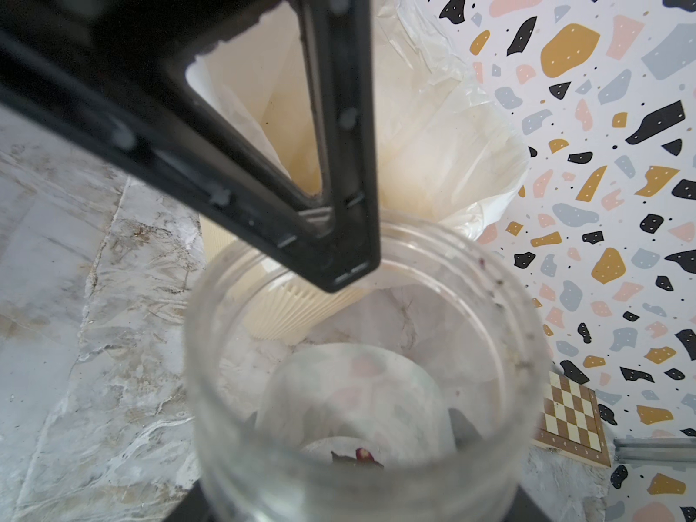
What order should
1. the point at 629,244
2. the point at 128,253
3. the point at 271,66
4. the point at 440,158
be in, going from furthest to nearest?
the point at 629,244 > the point at 128,253 > the point at 440,158 > the point at 271,66

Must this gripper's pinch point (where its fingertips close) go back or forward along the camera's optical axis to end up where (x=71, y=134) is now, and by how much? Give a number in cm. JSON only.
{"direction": "back", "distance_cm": 4.9}

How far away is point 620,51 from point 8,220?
773 millimetres

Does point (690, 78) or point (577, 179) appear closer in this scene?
point (690, 78)

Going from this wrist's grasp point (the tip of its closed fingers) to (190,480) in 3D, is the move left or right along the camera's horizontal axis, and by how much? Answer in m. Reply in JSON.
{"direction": "left", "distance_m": 0.166}

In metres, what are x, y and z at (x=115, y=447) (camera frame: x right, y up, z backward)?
(-0.231, -0.173, -0.298)

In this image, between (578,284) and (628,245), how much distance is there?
100 millimetres

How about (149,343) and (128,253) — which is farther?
(128,253)

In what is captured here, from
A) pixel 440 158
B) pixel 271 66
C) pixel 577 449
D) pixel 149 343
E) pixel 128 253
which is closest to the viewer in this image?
pixel 271 66

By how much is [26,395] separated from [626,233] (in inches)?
30.61

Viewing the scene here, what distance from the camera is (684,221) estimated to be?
1.290 ft

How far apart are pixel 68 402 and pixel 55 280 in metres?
0.127

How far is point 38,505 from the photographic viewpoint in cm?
26.5

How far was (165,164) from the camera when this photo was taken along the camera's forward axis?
0.053 metres

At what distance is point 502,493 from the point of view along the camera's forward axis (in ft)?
0.199

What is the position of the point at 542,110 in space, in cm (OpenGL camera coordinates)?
(30.6, 22.0, -45.0)

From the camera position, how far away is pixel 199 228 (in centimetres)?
42.7

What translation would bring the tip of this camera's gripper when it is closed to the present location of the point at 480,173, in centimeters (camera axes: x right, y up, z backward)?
(12.7, 13.1, -18.8)

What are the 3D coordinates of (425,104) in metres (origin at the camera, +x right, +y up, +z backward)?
(0.081, 0.152, -0.302)

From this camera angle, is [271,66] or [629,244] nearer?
[271,66]

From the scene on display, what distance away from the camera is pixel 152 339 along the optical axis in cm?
34.8

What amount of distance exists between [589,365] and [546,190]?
345mm

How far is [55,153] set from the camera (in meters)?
0.395

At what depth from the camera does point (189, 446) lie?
0.320m

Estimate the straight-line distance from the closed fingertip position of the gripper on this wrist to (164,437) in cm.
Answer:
32.0

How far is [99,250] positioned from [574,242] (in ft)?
2.334

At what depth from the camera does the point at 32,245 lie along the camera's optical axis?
1.128 feet
